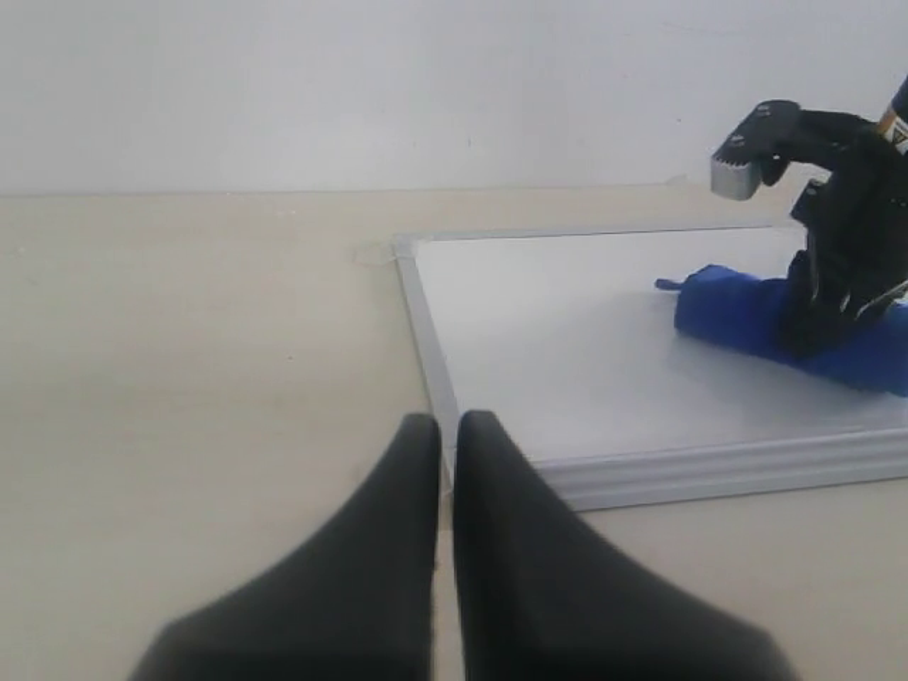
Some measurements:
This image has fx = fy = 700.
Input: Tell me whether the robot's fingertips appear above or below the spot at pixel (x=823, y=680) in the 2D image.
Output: above
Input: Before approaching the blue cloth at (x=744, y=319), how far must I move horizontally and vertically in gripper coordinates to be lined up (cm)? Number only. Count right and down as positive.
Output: (18.4, 9.1)
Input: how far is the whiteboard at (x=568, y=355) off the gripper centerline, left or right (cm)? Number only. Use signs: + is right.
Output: 7.3
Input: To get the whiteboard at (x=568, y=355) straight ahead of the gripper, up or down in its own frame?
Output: down
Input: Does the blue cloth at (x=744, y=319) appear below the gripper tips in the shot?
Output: no
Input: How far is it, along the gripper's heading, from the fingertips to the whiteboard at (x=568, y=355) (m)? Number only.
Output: 0.308
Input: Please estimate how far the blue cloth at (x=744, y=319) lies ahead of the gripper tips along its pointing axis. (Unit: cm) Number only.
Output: 31.4
